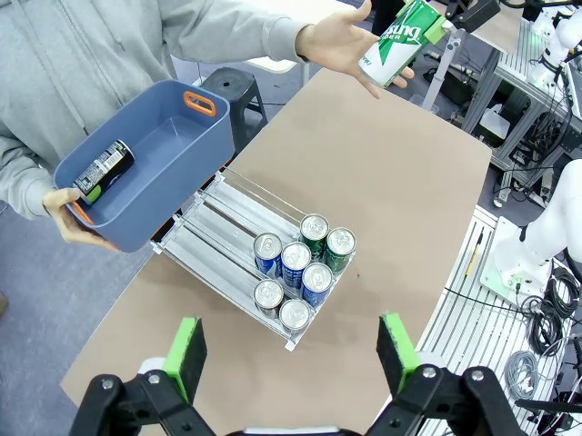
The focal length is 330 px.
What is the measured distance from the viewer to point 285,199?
0.77 metres

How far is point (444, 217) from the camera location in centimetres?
75.4

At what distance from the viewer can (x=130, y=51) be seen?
0.52 metres

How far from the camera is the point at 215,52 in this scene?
1.895 ft

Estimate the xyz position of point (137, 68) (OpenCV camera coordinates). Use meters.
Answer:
(-0.306, -0.302, 0.552)

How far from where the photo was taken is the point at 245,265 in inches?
27.15

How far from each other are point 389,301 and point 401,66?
1.566ft

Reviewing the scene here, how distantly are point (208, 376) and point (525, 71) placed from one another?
192.5 cm

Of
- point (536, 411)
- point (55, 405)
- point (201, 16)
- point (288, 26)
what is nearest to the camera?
point (288, 26)

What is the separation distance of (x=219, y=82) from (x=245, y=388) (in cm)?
152.0

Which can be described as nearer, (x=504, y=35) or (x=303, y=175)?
(x=303, y=175)

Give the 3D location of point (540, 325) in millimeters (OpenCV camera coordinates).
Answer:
(727, 308, 728)

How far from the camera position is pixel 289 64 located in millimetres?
990

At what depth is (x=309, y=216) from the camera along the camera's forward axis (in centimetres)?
59.1

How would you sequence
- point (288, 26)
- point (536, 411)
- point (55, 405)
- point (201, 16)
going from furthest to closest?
point (55, 405) > point (536, 411) > point (201, 16) > point (288, 26)

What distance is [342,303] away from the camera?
2.175 feet

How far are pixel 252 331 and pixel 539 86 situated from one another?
5.671 feet

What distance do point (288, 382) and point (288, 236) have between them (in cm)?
31.2

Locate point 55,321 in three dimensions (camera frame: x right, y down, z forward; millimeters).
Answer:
(-1310, 557, 1422)

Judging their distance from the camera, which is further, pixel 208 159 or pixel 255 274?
pixel 255 274

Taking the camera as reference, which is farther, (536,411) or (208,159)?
(536,411)

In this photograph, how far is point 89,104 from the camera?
49.3 centimetres

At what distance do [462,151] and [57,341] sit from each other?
203.5 centimetres
